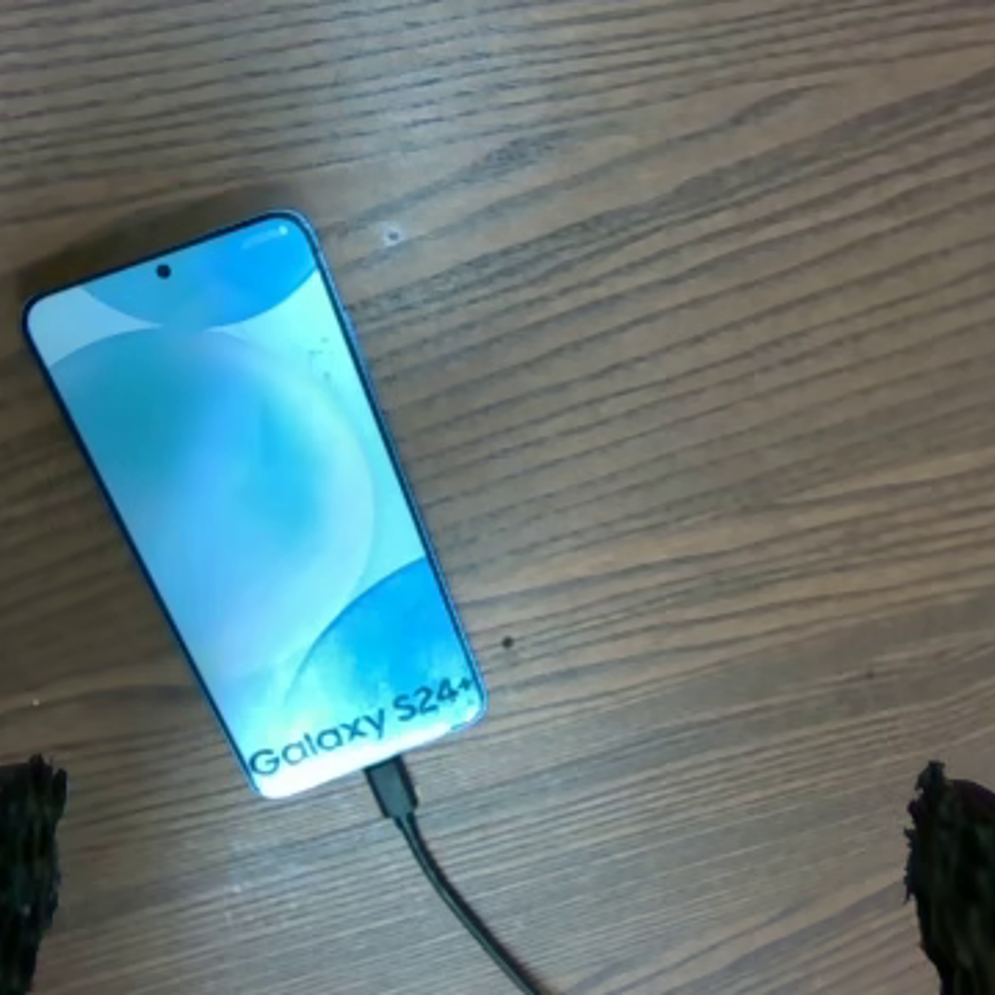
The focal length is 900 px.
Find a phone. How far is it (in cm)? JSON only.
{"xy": [197, 355], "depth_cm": 22.6}
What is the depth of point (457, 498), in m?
0.263
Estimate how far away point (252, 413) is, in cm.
23.3
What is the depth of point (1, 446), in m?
0.233
